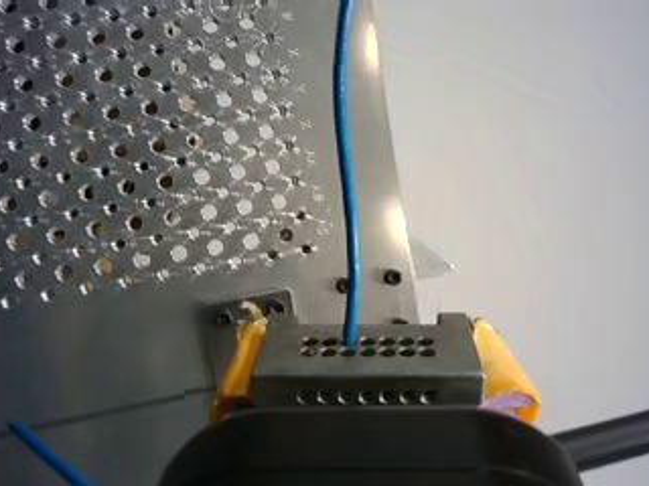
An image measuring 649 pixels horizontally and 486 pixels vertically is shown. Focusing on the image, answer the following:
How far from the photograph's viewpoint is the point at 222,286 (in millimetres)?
349

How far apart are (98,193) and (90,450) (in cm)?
14.1

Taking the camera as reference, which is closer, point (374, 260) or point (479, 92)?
point (374, 260)

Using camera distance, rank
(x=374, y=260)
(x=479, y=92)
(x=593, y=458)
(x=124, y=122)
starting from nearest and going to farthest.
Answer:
(x=124, y=122) → (x=374, y=260) → (x=479, y=92) → (x=593, y=458)

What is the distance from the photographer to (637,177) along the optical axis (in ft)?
1.345

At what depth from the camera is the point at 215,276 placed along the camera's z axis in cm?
34.8

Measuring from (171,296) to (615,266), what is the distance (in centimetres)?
29.6

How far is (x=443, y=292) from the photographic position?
39.5cm

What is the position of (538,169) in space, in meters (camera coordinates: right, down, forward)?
(0.141, -0.049, 0.398)

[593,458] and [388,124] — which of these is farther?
[593,458]

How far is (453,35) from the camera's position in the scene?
1.247ft

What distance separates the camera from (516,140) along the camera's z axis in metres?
0.394

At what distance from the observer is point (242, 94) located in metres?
0.347

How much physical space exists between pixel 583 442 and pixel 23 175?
39.1 cm

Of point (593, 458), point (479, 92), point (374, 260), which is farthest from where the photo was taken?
point (593, 458)

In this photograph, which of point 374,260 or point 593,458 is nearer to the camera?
point 374,260

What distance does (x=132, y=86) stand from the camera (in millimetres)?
339

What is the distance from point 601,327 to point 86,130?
1.150 feet

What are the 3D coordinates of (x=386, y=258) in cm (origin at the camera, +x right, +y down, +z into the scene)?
(3.7, 0.9, 36.2)

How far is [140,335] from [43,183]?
0.313ft

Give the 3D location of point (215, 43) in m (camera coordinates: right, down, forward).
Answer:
(-0.059, -0.110, 0.345)

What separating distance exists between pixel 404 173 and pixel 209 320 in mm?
149

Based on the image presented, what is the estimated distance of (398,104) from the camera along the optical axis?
37.7cm
